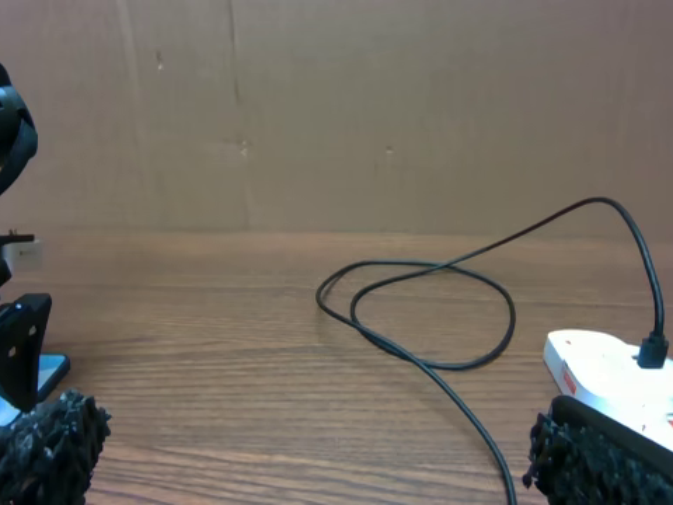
The left-right offset of the connector seen at (655, 344) with respect to the end effector is 20.5 centimetres right.
In the pointing direction, the distance still to close between the jaws and the connector seen at (655, 344) is 16.1 centimetres.
